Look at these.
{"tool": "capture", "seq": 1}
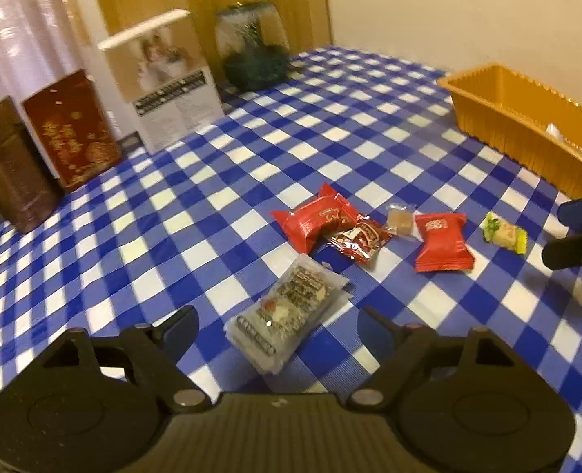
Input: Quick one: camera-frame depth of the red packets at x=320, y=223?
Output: 24.2 cm
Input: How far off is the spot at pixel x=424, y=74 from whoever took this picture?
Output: 48.8 cm
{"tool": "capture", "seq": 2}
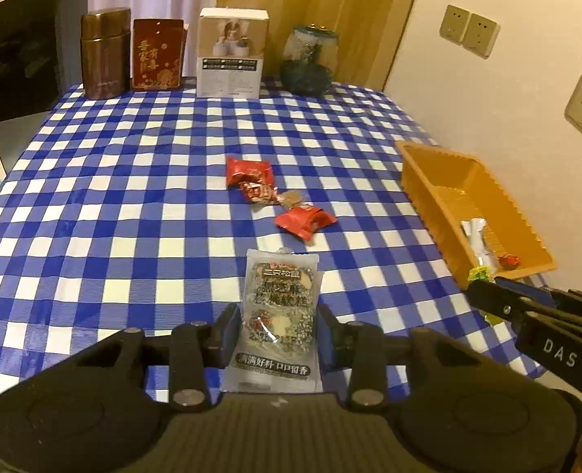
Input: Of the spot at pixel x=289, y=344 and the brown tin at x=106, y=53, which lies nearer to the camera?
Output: the spot at pixel x=289, y=344
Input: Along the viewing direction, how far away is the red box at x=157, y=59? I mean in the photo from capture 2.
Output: 50.9 cm
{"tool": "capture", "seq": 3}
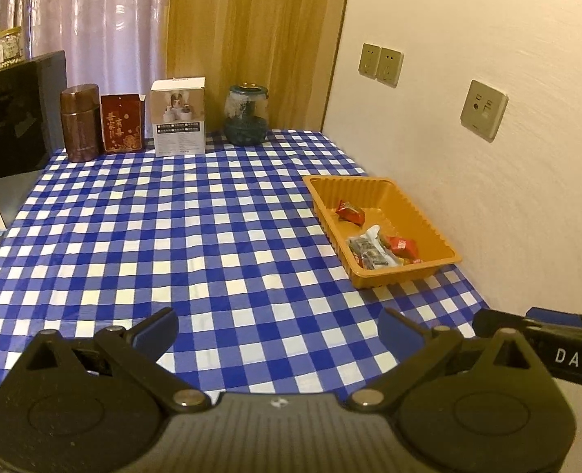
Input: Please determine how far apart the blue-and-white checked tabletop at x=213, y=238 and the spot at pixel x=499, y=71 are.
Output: 58.7 cm
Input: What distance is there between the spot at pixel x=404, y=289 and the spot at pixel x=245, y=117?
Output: 58.1 cm
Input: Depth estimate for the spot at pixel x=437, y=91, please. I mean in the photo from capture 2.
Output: 62.4 cm
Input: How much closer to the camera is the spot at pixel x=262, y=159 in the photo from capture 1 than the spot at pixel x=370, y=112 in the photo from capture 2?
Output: 31.9 cm
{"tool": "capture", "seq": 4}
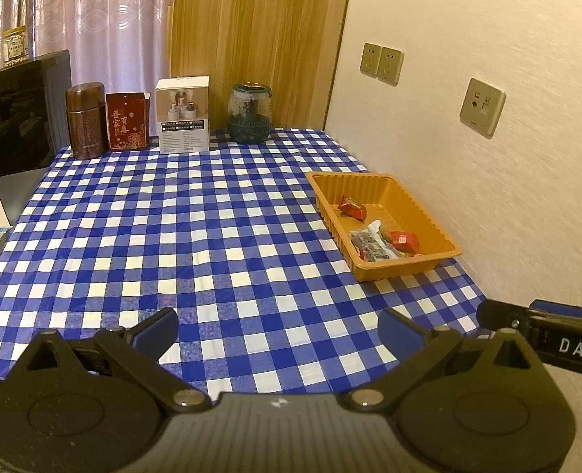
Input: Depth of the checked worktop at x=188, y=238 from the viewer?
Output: 50.4 cm
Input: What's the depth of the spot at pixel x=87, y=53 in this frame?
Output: 113.5 cm
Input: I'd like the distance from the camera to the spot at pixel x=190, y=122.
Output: 70.6 cm
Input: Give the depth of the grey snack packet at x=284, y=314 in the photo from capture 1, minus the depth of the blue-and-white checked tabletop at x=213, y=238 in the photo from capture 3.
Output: -31.8 cm
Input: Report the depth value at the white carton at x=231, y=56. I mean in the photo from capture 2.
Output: 52.0 cm
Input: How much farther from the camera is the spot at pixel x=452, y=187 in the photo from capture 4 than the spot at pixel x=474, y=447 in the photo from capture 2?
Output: 50.6 cm
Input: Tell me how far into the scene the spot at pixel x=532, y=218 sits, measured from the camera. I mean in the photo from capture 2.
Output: 43.1 cm
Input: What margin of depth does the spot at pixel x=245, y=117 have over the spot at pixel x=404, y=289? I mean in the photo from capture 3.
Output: 28.1 cm
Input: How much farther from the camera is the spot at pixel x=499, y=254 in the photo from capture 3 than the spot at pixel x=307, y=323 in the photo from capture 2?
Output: 29.9 cm
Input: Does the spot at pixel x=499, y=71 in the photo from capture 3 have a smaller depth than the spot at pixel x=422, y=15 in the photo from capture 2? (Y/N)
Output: Y
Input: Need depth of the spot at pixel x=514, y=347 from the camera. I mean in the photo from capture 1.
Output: 16.3 cm
